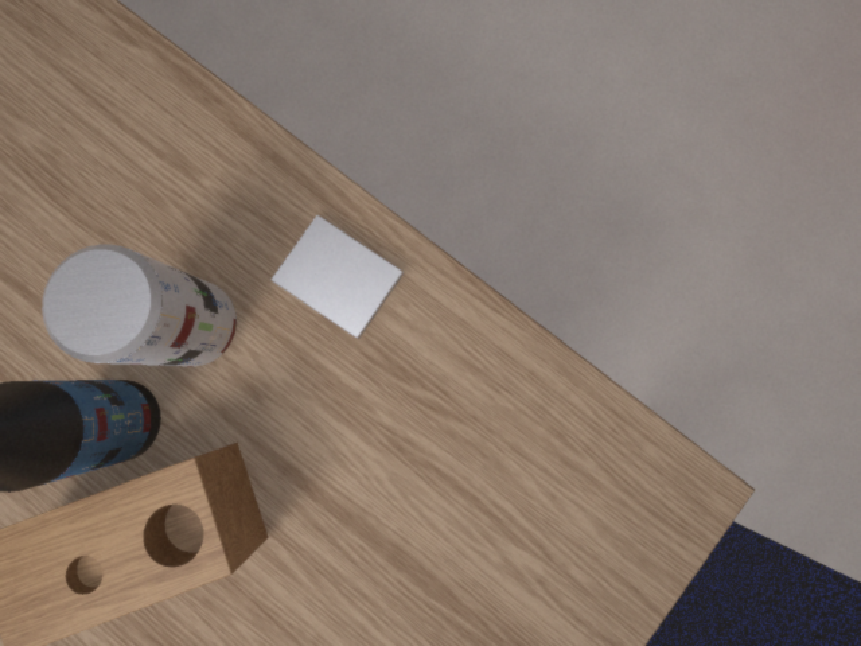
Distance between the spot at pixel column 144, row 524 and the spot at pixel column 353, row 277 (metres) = 0.21
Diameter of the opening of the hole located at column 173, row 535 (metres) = 0.04
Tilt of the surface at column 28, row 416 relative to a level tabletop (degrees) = 59
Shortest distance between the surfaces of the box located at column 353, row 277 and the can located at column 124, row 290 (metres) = 0.03
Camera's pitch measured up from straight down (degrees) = 6
